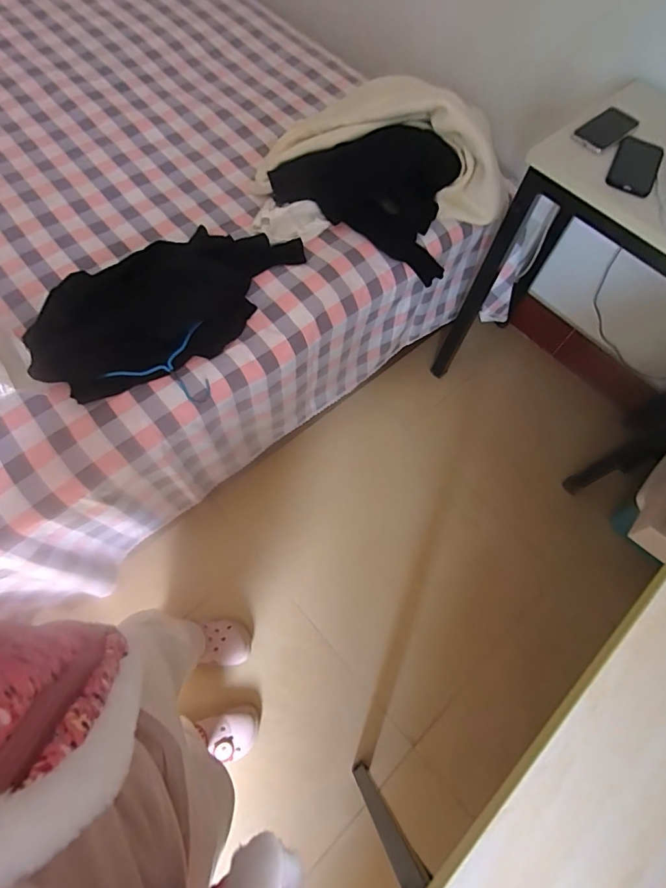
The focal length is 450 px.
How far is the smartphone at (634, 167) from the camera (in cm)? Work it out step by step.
Opposite edges: (646, 141), (626, 193)
Physical size across the view ~ 10.2 cm
Apparent size = sqrt((646 - 626)**2 + (193 - 141)**2) = 56 px
Depth = focal length * physical size / apparent size = 450 * 10.2 / 56 = 82.0 cm
